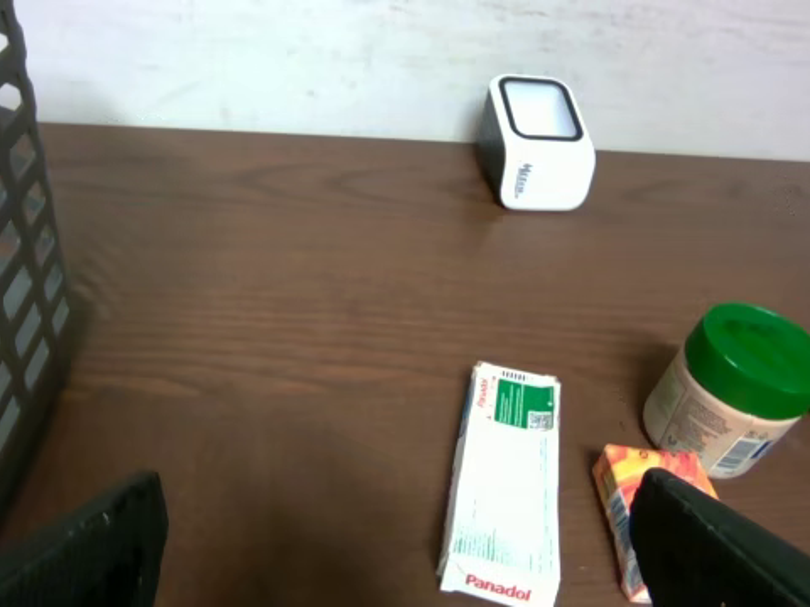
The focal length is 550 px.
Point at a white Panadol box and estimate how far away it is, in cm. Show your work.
Pixel: (502, 537)
Edge pixels: (453, 478), (556, 492)
Span in pixels = √((556 - 453)² + (492 - 478)²) = 104 px
Physical span ≈ 5.3 cm
Depth = focal length · physical span / span in pixels = 550 · 5.3 / 104 = 28.0 cm
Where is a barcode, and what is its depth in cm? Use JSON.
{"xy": [745, 447], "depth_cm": 28.9}
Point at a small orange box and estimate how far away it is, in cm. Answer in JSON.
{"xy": [625, 462], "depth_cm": 28.7}
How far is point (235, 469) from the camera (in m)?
0.292
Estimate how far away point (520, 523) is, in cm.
26.2
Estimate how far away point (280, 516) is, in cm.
27.6
